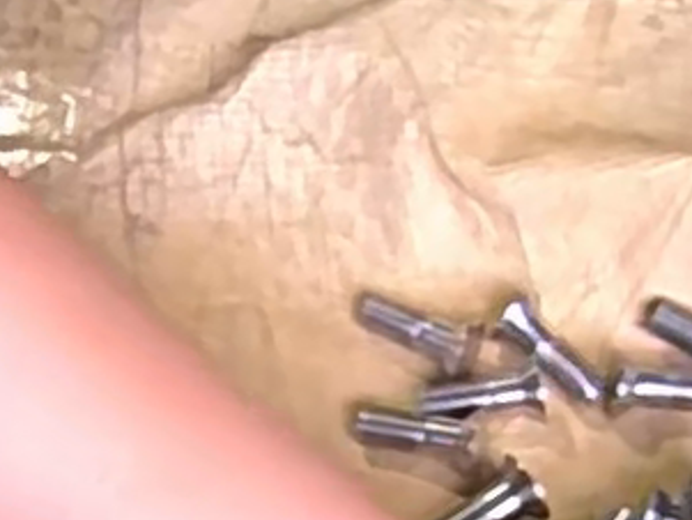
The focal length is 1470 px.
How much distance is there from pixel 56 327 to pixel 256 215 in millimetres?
179

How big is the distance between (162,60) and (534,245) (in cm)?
13.6

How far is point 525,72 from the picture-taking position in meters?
0.462

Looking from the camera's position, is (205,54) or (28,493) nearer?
(28,493)

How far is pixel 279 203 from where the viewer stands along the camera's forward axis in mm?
452

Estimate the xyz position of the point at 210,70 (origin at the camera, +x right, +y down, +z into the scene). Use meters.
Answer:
(-0.044, -0.061, 0.472)

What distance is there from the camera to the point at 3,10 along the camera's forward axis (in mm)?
496

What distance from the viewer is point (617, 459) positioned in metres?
0.413

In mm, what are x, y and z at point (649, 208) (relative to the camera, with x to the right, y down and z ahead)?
(88, -15, 429)

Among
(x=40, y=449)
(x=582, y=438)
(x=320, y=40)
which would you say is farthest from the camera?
(x=320, y=40)

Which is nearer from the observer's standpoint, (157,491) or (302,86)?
(157,491)

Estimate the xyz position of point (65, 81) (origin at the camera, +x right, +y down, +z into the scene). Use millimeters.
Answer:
(-91, -58, 471)

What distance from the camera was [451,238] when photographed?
0.447m

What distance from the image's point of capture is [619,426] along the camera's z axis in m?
0.418

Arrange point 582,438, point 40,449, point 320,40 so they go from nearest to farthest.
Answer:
point 40,449
point 582,438
point 320,40

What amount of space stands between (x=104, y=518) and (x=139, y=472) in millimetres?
10

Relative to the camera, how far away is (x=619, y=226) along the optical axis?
1.420ft

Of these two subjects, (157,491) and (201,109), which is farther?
(201,109)

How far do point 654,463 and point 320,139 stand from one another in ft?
0.459

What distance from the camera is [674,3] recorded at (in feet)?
1.565

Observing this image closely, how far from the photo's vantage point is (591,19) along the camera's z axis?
1.553 ft

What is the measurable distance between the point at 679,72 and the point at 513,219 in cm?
7.5

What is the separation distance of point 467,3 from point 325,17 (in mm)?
46
